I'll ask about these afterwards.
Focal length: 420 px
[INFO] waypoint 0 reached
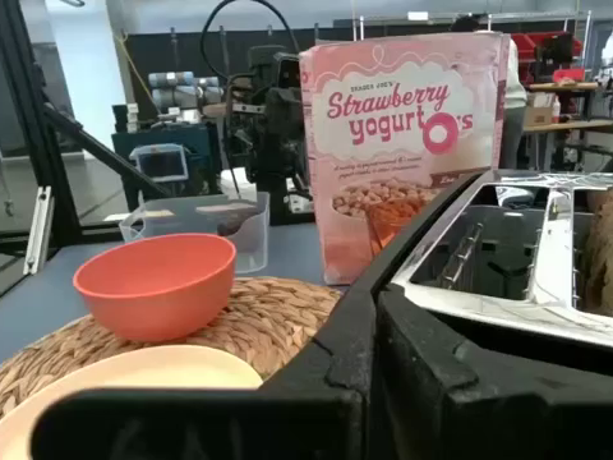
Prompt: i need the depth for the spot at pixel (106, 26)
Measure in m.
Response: about 4.53 m

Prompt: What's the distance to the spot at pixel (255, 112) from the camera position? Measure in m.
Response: about 0.56 m

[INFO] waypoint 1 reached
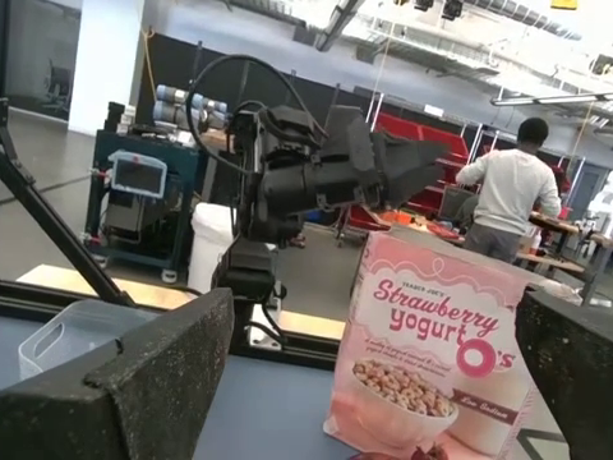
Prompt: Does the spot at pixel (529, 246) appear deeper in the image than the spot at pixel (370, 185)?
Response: yes

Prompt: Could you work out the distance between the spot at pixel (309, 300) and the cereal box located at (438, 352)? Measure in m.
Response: about 2.35 m

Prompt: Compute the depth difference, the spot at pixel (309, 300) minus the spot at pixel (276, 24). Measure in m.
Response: about -1.94 m

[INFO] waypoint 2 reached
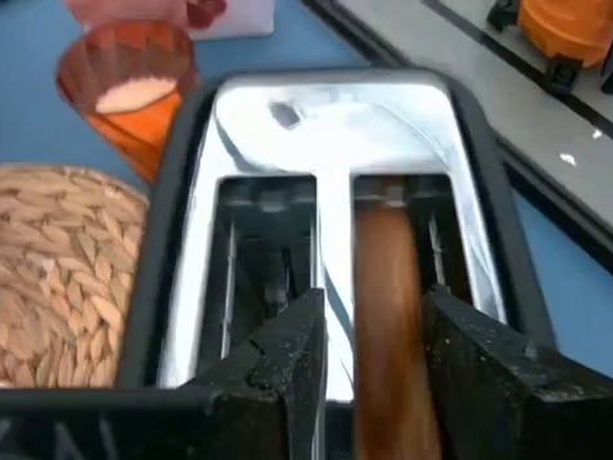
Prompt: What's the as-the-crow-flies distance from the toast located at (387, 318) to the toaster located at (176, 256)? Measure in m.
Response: about 0.07 m

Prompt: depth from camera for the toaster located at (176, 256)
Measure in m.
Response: about 0.13 m

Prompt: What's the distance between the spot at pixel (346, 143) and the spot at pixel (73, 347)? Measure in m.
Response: about 0.25 m

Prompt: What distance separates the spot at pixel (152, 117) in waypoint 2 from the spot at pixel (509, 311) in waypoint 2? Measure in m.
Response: about 0.23 m

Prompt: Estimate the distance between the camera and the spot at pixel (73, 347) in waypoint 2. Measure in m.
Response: about 0.29 m

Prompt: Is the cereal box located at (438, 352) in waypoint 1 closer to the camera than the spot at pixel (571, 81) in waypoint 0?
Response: yes

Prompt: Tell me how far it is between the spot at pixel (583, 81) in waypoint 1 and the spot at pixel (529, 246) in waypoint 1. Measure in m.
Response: about 2.66 m

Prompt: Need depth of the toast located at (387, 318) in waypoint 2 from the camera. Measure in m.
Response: about 0.11 m

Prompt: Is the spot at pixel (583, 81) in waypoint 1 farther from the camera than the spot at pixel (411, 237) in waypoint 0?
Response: yes

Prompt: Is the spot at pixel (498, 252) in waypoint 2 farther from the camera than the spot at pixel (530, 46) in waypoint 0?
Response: no

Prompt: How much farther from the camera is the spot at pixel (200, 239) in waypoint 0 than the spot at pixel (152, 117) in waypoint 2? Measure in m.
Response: 0.21 m

